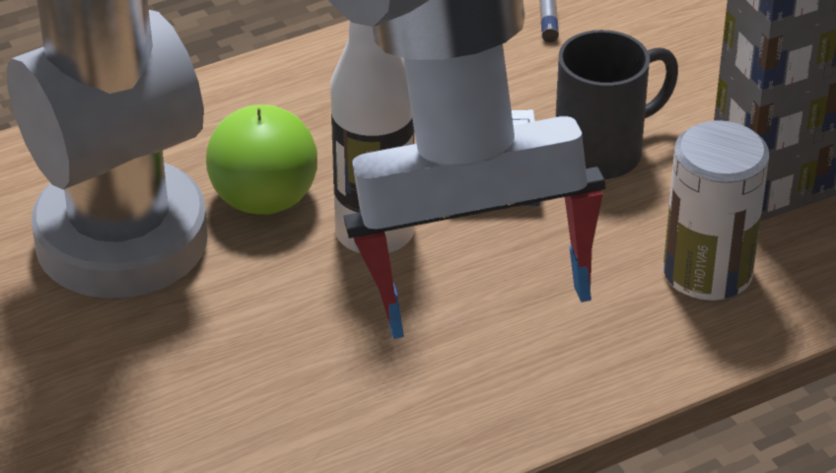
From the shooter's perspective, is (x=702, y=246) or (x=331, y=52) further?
(x=331, y=52)

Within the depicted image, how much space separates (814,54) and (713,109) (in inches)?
7.87

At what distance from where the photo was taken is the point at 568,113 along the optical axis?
172.0cm

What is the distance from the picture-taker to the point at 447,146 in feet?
3.668

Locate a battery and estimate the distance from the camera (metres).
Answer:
(549, 20), 1.877 metres

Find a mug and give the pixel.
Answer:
(610,95)

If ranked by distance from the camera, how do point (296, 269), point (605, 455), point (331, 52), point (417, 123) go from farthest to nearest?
point (331, 52) > point (296, 269) > point (605, 455) > point (417, 123)

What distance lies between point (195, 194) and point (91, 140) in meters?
0.147

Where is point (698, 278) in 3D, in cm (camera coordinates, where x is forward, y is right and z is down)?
(162.9, 20.2, 3.0)

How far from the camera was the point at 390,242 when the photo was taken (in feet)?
5.510

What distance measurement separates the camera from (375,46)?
157.2 centimetres

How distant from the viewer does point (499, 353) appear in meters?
1.607

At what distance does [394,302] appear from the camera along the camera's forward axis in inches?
45.95

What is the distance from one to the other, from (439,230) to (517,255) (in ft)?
0.212

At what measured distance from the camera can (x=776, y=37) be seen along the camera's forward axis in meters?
1.590

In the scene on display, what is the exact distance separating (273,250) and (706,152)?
1.097 feet

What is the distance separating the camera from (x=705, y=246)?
5.273 ft

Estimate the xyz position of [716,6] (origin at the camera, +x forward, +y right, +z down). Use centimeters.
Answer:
(191.6, 25.3, -19.5)

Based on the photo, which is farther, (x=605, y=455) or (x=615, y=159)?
(x=615, y=159)
